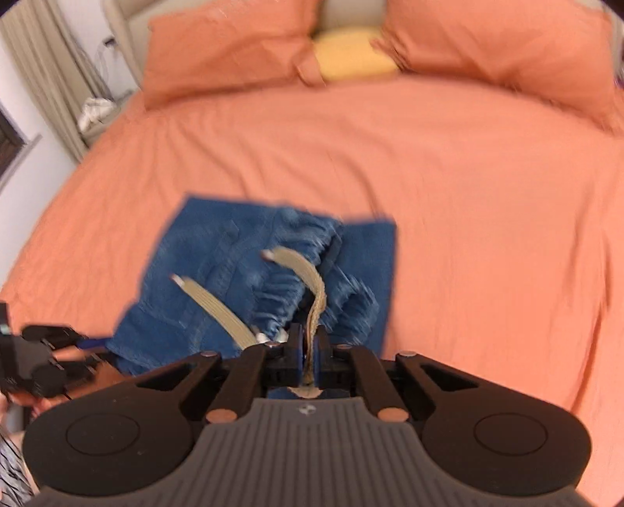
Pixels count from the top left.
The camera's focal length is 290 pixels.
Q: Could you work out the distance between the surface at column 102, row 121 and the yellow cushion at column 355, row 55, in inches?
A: 52.3
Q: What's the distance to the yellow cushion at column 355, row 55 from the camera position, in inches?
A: 21.8
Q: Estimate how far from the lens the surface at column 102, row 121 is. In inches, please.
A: 42.1
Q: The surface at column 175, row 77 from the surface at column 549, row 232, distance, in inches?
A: 38.7
